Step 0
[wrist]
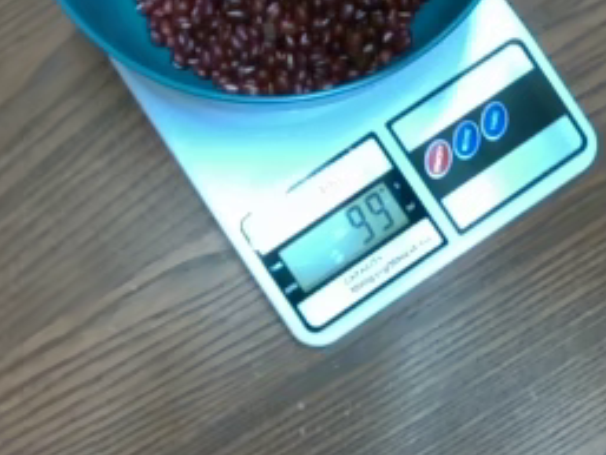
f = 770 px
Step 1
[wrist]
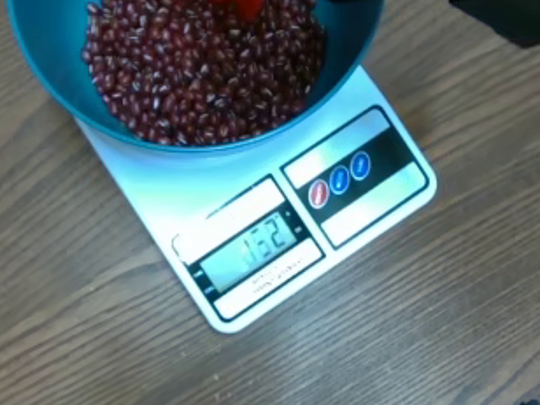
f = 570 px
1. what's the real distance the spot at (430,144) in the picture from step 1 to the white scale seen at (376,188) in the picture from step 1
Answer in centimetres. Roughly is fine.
5
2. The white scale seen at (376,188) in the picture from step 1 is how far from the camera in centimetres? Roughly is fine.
32
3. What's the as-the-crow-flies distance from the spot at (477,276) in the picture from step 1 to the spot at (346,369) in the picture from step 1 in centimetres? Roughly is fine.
9
